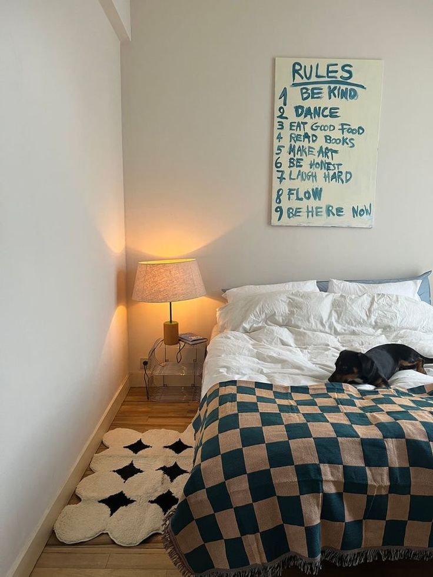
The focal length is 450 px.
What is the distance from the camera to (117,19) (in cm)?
274

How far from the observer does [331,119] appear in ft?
10.4

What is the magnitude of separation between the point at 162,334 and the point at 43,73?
2026 millimetres

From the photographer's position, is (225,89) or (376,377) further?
(225,89)

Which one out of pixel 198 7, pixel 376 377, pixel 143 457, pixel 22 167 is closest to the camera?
pixel 22 167

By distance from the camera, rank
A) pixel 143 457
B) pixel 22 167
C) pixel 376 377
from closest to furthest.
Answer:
pixel 22 167 → pixel 376 377 → pixel 143 457

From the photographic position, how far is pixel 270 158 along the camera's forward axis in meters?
3.21

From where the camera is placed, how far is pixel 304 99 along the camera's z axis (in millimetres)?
3141

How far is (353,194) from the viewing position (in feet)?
10.6

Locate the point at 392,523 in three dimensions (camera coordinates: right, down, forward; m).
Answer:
(0.53, 0.71, 1.37)

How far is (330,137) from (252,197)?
2.25ft

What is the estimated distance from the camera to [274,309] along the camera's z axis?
9.13ft

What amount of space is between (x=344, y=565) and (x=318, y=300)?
1.62 metres

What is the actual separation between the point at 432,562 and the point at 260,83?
289 centimetres

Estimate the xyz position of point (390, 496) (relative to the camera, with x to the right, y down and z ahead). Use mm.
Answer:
(524, 624, 1354)

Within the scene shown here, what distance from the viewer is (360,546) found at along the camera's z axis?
4.49 feet

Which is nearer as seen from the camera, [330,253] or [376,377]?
[376,377]

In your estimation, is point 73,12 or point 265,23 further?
point 265,23

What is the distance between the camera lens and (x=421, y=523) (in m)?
1.37

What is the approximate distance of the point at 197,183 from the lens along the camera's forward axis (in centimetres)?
324

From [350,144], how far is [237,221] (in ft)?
3.14

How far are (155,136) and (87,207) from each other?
41.7 inches

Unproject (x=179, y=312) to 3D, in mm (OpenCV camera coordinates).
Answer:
(-275, 176, 3373)
